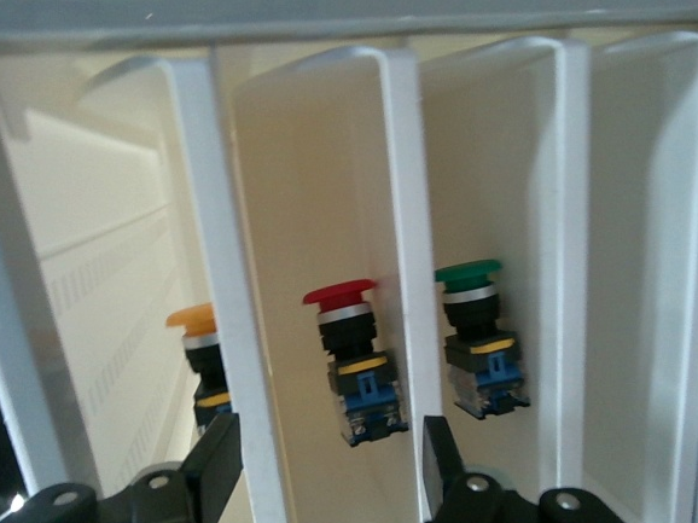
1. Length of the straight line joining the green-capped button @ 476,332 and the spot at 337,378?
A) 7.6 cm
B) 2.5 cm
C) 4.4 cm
A
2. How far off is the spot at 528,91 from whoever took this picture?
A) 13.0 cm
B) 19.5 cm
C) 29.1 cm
B
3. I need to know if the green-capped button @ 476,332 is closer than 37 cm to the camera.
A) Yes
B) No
A
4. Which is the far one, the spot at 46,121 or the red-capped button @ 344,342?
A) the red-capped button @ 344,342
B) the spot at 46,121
A
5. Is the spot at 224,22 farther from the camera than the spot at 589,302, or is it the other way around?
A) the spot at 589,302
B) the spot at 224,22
A
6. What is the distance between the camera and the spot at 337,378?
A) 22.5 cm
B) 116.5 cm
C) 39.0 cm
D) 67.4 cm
A
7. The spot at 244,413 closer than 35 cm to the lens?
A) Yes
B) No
A
